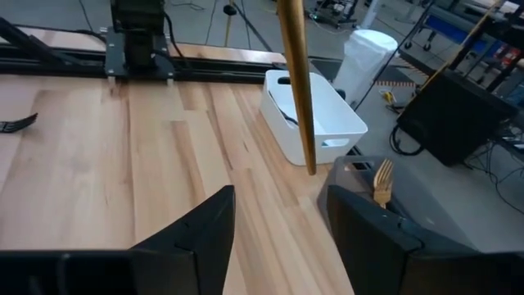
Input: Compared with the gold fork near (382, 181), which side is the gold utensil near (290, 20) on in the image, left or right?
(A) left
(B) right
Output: (A) left
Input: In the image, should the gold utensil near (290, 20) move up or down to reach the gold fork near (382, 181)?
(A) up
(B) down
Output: (B) down
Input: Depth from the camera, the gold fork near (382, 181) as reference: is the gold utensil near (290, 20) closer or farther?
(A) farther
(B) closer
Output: (B) closer
